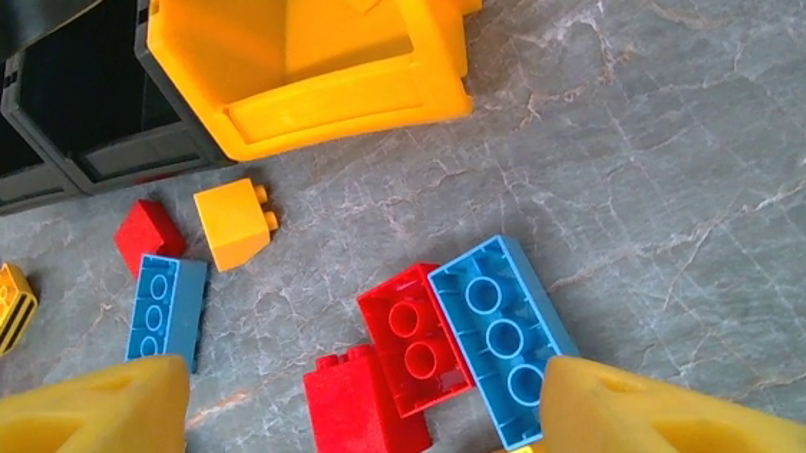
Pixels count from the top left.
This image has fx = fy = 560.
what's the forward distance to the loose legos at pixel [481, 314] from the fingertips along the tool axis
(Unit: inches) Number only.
3.5

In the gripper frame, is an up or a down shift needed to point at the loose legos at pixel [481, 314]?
down

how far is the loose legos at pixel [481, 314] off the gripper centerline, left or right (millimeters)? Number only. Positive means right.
+41

